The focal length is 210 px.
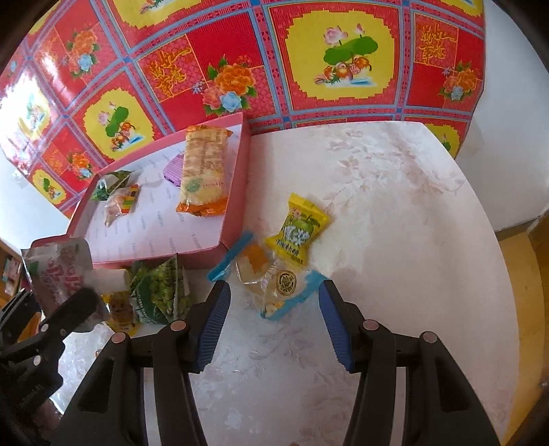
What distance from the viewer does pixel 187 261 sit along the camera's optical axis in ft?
0.46

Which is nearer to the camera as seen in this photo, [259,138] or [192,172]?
[192,172]

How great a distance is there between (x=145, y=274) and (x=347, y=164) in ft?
0.61

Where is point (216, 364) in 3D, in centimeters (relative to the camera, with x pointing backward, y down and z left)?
(-11.5, 8.9, 3.9)

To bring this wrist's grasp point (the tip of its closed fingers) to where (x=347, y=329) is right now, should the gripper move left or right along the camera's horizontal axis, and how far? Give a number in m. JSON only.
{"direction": "right", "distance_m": 0.027}

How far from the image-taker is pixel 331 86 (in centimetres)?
18.5

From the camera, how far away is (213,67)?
16.4cm

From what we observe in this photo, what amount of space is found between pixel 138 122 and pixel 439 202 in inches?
13.55

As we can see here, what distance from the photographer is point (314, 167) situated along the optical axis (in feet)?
0.60

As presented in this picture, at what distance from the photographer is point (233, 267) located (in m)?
0.14

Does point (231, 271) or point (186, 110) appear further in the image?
point (186, 110)

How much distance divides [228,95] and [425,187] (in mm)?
219

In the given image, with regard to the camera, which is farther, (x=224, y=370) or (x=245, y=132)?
(x=245, y=132)

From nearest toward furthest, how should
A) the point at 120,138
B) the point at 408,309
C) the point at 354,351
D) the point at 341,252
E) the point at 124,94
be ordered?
1. the point at 354,351
2. the point at 408,309
3. the point at 341,252
4. the point at 124,94
5. the point at 120,138

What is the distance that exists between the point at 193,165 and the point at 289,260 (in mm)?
118

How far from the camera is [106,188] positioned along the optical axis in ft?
0.69

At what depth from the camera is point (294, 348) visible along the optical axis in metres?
0.11

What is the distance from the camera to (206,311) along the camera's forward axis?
8.6 centimetres

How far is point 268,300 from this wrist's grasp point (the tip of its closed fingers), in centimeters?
1.0

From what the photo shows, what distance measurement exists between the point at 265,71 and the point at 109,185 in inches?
9.42

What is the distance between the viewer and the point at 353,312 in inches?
3.33

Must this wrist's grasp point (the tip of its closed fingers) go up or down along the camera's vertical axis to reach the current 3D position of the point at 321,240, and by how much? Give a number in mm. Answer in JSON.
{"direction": "up", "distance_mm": 29}

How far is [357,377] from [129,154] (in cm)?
36.2

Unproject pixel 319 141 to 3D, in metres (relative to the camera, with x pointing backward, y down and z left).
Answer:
(-0.202, -0.092, -0.047)

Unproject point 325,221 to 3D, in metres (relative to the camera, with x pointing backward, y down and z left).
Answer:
(-0.143, -0.006, -0.035)

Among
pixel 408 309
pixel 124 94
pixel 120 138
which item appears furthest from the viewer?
pixel 120 138

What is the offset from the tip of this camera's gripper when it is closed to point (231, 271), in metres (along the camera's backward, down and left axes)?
(-0.017, -0.007, 0.032)
